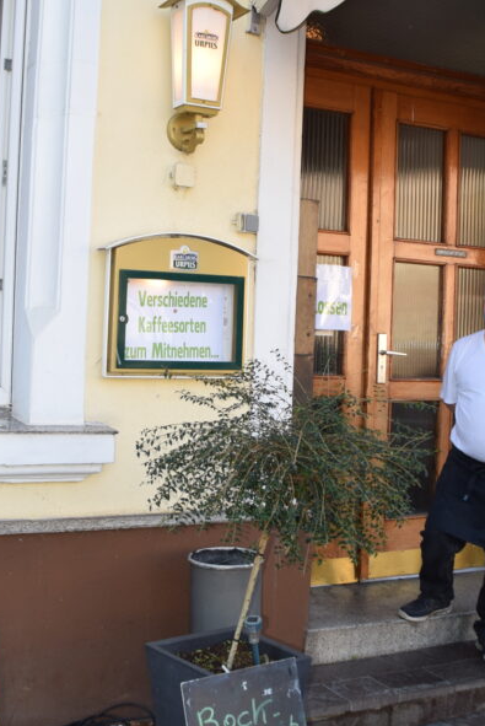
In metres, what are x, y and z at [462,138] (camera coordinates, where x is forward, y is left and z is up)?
(5.72, -1.27, 1.30)

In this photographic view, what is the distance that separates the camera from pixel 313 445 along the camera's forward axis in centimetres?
307

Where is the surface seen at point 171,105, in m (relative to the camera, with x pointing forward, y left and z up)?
(4.14, 0.30, 1.08)

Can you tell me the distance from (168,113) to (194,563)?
186 centimetres

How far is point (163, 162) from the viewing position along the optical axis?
4145 mm

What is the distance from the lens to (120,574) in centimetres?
407

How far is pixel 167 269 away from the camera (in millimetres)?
4134

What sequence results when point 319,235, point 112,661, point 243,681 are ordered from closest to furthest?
point 243,681, point 112,661, point 319,235

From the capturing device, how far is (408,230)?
5.58 m

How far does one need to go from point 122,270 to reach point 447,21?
2.83m

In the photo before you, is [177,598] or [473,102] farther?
[473,102]

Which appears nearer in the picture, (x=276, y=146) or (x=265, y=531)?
(x=265, y=531)

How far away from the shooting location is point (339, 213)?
5.35 metres

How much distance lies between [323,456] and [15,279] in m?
1.71

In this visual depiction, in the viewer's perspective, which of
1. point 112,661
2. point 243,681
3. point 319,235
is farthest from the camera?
point 319,235

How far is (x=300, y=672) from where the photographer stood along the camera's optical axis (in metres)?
3.10

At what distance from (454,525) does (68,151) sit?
241 centimetres

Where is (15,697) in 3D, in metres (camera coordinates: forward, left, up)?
(3.87, 0.89, -1.31)

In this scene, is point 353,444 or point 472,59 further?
point 472,59

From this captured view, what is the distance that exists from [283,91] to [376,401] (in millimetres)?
1817

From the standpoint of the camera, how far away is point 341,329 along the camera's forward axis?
5340mm

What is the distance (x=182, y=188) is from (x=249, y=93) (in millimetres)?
552

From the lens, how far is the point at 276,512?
3.03 metres
